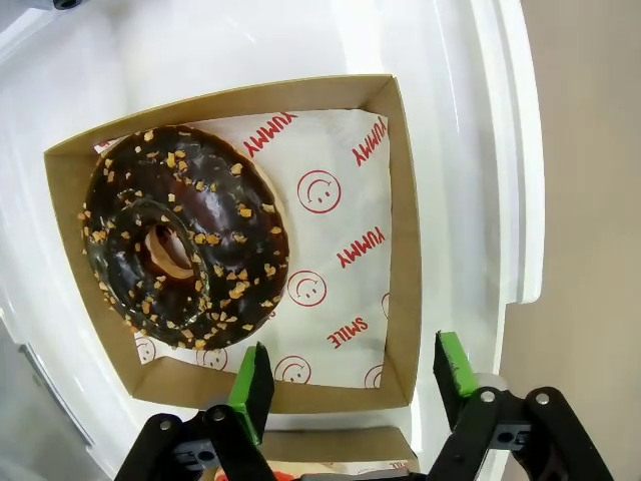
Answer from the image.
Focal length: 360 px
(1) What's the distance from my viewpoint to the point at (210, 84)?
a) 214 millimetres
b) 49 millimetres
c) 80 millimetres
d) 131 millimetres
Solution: d
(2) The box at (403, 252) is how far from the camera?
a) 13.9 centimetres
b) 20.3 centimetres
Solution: a
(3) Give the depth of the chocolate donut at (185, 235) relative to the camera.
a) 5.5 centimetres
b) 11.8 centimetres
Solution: b
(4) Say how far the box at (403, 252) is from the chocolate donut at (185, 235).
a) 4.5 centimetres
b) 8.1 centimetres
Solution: b
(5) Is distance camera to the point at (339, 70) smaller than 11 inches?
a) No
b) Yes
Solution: b
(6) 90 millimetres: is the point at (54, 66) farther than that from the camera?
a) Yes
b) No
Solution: a
